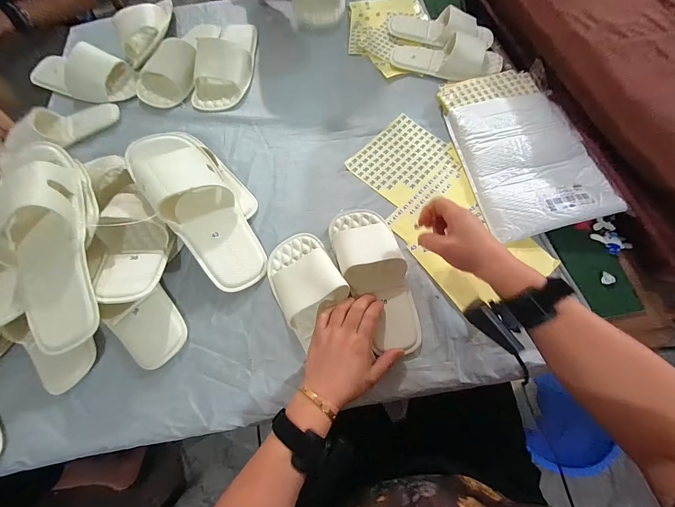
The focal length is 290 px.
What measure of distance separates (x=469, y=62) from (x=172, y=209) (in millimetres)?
614

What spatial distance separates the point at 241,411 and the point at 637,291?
1.963 feet

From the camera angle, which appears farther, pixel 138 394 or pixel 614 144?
pixel 614 144

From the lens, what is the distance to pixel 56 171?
38.3cm

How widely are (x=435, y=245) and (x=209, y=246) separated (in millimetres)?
328

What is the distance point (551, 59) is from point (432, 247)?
45.6 cm

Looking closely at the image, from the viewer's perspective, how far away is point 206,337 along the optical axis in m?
0.423

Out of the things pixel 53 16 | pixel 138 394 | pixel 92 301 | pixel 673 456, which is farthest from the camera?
pixel 53 16

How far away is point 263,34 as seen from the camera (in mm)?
683

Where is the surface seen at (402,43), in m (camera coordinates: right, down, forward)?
(0.147, -0.473, 0.655)

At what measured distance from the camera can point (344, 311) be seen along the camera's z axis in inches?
15.14

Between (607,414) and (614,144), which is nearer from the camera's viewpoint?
(607,414)

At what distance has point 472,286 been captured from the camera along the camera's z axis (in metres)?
0.420

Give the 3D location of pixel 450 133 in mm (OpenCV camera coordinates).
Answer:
(213, -227, 546)

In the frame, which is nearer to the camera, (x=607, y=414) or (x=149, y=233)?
(x=607, y=414)

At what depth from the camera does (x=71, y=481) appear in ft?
2.300

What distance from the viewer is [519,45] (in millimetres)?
589

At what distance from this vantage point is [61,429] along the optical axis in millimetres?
389

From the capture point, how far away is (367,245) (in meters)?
0.428

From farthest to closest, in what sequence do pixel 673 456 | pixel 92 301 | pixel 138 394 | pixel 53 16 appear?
pixel 53 16 > pixel 138 394 > pixel 92 301 > pixel 673 456

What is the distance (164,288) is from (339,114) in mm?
452

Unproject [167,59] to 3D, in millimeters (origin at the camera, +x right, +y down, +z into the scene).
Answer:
(-356, -406, 605)

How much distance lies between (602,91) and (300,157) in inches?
20.43
